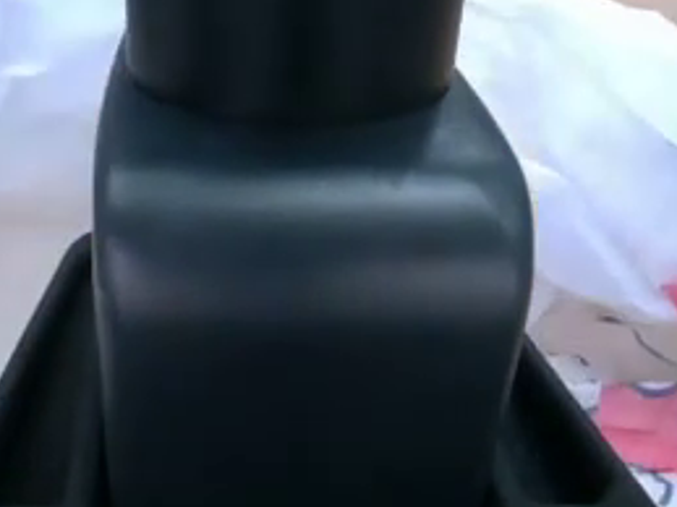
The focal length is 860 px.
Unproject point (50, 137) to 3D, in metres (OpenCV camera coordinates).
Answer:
(-0.057, -0.023, 0.166)

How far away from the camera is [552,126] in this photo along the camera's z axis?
0.24 metres

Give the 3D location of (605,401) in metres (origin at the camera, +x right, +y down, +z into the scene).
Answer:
(0.070, 0.040, 0.242)

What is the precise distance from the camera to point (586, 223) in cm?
24.5

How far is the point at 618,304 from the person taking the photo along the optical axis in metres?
0.25

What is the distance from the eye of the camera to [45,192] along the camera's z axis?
175 mm

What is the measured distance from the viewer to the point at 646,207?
0.24 metres

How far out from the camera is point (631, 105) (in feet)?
0.77

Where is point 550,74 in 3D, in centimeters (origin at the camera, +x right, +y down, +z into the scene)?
(5.3, -4.6, 23.7)

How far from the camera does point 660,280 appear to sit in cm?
24.3

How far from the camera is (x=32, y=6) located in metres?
0.15

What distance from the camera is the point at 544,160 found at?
244 millimetres
